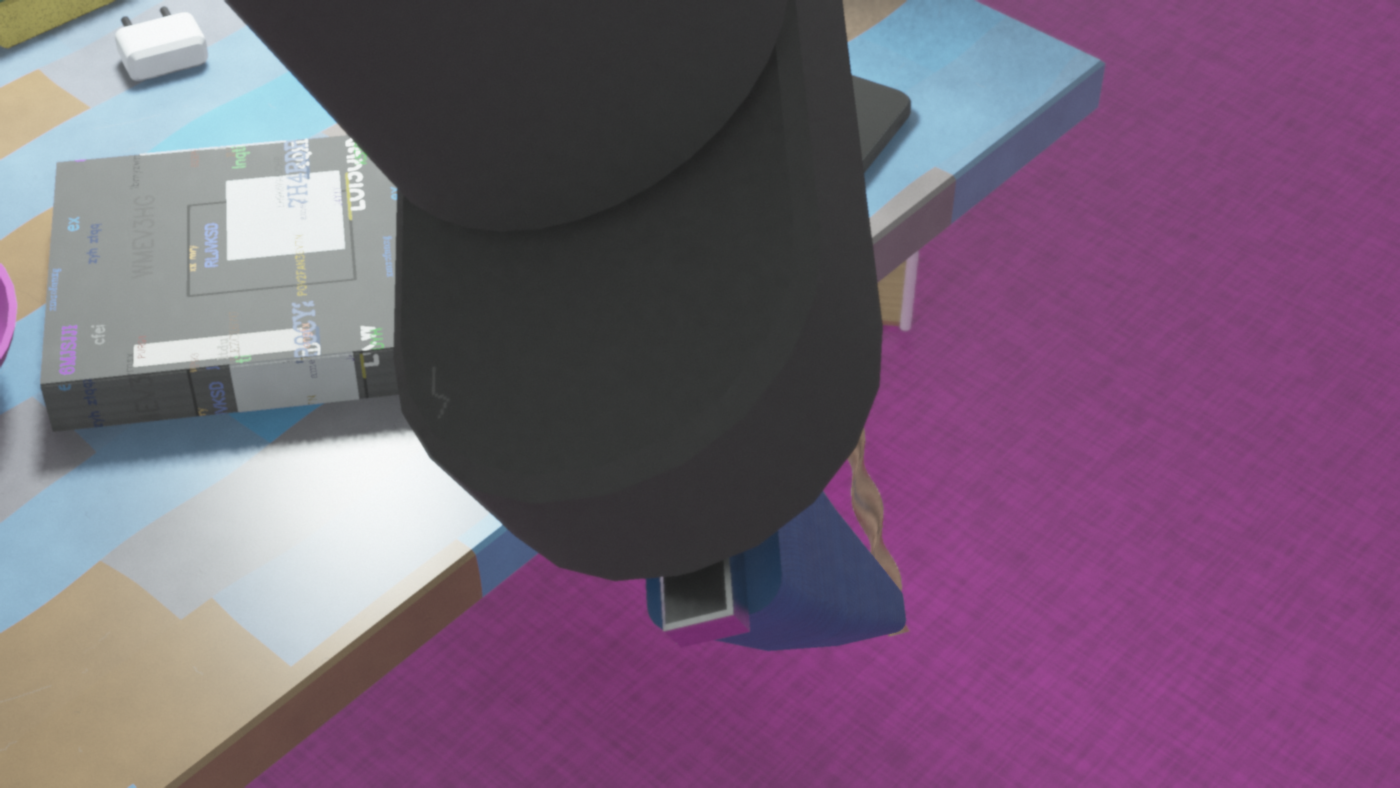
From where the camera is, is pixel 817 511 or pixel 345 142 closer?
pixel 817 511

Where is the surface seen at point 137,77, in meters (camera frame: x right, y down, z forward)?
(-0.262, -0.148, 1.006)

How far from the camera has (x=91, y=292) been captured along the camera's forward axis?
86.7 centimetres

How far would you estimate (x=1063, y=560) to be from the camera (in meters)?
2.058

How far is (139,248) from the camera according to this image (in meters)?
0.887

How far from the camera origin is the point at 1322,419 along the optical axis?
2.198 meters

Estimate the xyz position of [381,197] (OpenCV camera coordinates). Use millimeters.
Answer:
(-135, -83, 912)

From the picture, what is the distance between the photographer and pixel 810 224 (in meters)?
0.231

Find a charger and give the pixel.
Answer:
(161,45)

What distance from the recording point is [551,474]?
0.227 meters

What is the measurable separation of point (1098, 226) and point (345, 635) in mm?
1757

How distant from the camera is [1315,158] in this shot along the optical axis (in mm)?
2505

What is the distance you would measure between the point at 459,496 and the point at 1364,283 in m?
1.736

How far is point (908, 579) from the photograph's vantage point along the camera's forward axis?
203.9 cm

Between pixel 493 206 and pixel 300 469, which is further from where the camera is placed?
pixel 300 469

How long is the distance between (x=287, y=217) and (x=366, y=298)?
0.063m

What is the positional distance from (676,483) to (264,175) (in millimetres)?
727

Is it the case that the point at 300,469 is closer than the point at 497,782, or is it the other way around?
the point at 300,469
